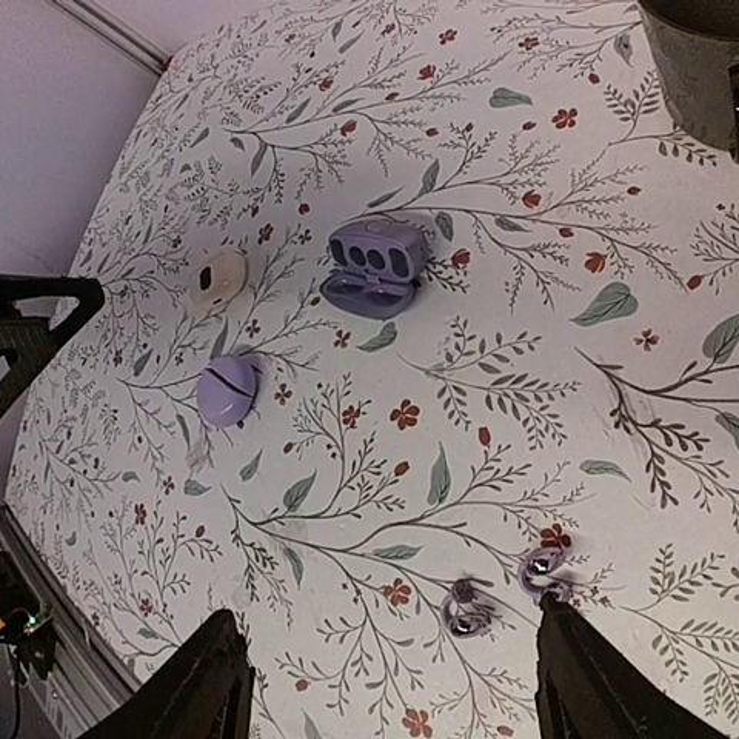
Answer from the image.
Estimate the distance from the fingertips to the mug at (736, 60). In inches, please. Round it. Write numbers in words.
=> nine inches
